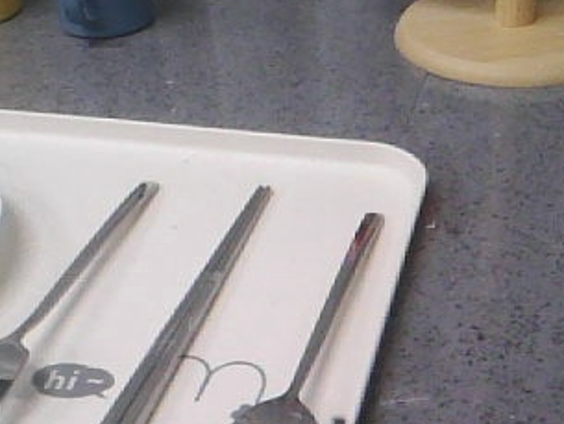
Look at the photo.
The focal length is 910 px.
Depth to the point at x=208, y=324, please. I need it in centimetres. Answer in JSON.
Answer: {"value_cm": 36.8}
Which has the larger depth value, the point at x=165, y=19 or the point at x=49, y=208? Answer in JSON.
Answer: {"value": "point at x=165, y=19"}
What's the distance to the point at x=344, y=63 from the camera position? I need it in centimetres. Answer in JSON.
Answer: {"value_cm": 57.8}
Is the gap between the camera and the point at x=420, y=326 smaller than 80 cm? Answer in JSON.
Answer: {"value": true}
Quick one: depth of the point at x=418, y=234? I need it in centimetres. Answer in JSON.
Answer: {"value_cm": 41.5}
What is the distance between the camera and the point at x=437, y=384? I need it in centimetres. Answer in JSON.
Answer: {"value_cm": 33.2}
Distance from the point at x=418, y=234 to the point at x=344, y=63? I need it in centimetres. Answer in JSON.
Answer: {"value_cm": 19.5}
